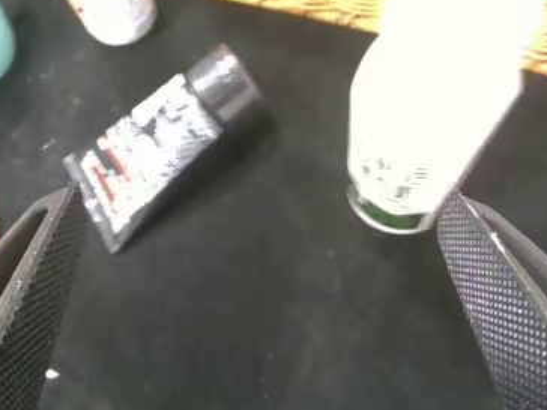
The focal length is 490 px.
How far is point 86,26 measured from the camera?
32.7cm

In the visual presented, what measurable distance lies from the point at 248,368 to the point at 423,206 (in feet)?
0.391

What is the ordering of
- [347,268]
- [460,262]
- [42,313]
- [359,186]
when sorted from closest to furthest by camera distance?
[42,313]
[460,262]
[359,186]
[347,268]

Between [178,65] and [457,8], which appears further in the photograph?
[178,65]

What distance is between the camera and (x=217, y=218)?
0.288m

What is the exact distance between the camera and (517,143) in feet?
0.913

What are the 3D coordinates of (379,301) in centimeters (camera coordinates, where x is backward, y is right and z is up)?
(-25.5, 5.4, -5.0)

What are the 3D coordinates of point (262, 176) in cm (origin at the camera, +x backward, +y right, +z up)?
(-29.3, -0.7, 1.7)

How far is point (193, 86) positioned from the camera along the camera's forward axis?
0.268 metres

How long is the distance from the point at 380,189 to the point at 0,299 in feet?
0.565

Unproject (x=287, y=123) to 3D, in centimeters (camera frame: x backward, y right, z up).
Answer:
(-30.4, 0.8, 4.9)

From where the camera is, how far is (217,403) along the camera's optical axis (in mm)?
248

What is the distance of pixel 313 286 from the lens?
0.264 metres

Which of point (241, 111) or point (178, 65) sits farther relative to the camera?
point (178, 65)

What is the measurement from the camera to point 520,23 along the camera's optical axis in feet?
0.498

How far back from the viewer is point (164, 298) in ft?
0.901

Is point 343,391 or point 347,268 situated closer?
point 343,391

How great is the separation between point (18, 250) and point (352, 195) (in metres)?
0.198

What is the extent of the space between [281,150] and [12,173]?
0.182 metres

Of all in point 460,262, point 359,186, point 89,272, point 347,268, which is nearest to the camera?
point 460,262

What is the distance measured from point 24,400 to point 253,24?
0.294 metres

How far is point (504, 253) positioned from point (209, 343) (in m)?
0.189

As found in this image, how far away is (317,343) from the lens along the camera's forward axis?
25.2 cm
